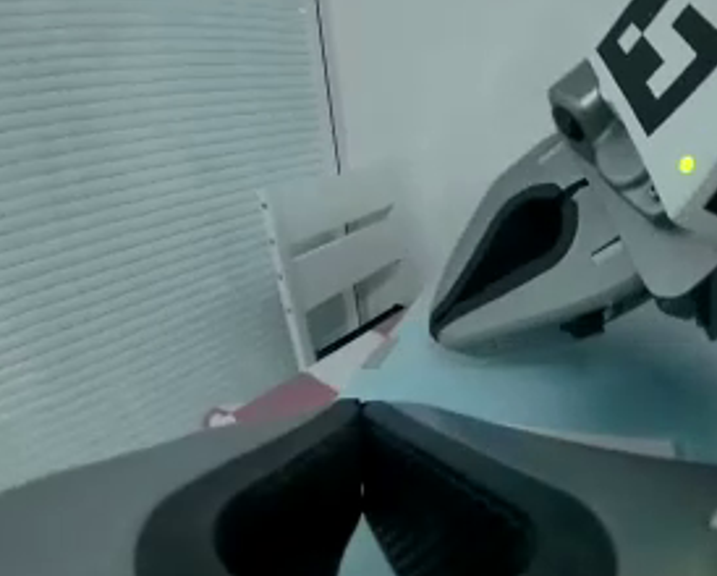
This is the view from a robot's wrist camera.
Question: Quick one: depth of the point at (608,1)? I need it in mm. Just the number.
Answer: 511

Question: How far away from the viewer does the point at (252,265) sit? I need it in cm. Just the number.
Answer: 71

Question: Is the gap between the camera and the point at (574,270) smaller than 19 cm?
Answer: yes

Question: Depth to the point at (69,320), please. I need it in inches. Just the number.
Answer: 20

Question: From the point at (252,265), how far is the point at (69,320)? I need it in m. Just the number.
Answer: 0.32

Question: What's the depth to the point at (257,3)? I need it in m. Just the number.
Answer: 0.58

